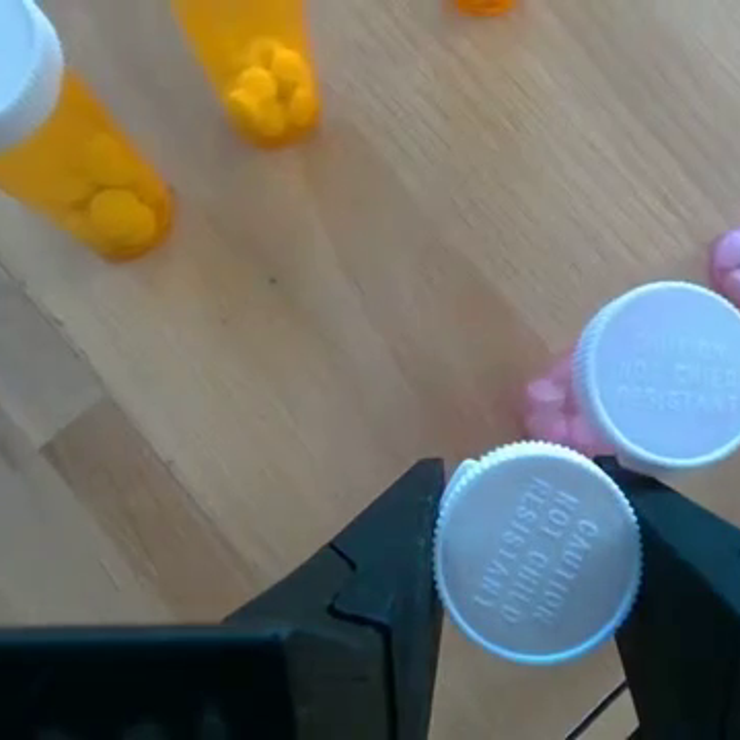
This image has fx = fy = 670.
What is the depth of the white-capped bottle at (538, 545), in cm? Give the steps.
Physical size ≈ 2.7 cm
Endpoints: (538, 442), (538, 664)
Size in pixels = 664 - 442 = 222 px
Distance = focal length * physical size / size in pixels = 670 * 2.7 / 222 = 8.1 cm
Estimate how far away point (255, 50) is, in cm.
13.4
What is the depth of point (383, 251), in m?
0.153
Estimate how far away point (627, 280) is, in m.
0.158
